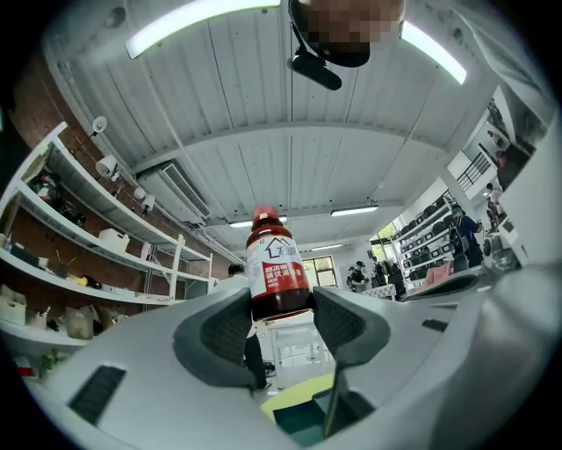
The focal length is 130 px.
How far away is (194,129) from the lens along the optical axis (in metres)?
1.230

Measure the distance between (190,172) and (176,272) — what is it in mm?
1472

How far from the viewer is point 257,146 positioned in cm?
158.8

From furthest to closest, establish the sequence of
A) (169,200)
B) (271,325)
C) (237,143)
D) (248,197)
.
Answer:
(248,197)
(169,200)
(237,143)
(271,325)

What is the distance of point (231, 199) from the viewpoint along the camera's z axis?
244.1 centimetres

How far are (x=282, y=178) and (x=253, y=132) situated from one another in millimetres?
994

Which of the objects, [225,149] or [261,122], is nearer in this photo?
[261,122]

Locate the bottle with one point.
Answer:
(277, 268)

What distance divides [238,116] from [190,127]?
1.995 ft

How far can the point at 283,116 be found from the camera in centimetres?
127.6

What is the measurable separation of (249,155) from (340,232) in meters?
3.825

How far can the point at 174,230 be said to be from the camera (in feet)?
7.205

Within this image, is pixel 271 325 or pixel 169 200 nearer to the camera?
pixel 271 325

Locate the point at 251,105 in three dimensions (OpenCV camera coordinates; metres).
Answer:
(-0.317, -1.277, 1.134)

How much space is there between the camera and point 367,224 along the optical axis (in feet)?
13.166

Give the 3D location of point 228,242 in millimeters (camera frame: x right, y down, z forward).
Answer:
(-1713, 570, 4171)

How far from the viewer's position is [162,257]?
1.775m

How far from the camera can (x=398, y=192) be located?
2.685m
